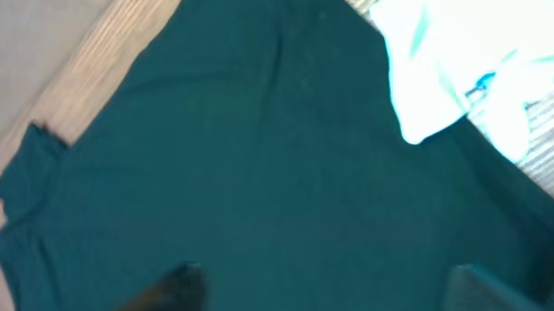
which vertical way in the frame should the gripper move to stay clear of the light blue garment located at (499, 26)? down
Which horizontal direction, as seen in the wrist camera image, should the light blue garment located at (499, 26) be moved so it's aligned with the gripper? left
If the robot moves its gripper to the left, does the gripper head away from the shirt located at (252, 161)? nope
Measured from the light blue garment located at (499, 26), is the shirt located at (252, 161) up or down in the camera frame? down
